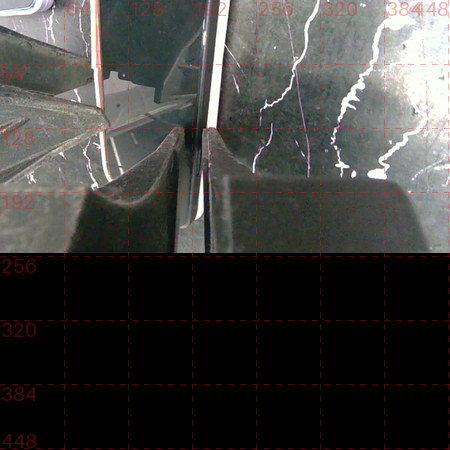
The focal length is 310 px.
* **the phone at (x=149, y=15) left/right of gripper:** left
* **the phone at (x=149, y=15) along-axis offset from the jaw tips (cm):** 4.3
